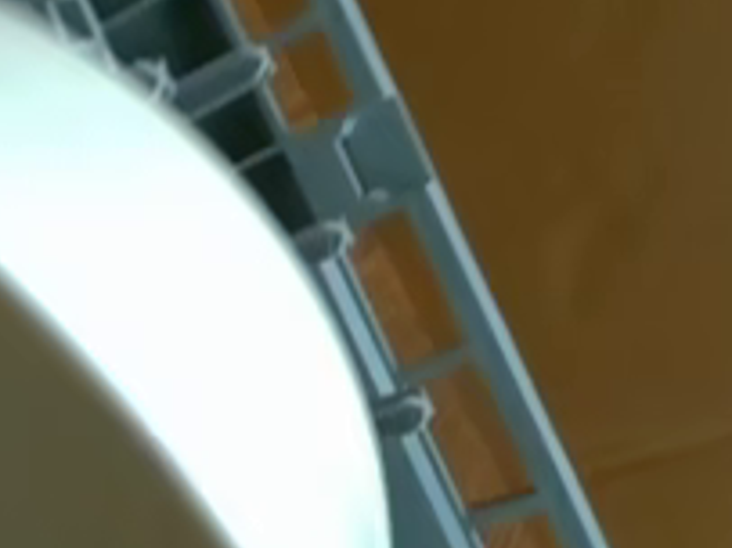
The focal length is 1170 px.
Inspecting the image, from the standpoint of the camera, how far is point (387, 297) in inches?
15.32

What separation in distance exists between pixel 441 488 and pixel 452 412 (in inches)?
0.97

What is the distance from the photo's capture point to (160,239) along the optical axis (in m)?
0.090

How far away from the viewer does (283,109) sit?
0.388 metres

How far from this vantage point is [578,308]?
54.3 cm

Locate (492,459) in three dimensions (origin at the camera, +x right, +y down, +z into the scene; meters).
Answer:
(0.041, 0.060, 0.384)

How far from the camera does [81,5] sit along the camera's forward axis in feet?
1.241

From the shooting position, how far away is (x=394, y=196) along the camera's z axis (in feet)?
1.223

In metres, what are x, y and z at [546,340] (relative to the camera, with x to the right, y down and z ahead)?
(0.085, 0.031, 0.554)

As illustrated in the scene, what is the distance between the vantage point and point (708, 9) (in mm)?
478

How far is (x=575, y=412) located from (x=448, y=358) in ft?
0.651

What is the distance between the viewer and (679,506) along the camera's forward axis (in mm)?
559

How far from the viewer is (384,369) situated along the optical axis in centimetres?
38.4

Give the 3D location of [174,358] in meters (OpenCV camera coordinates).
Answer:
(-0.013, 0.006, 0.080)

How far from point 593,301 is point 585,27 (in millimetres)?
126
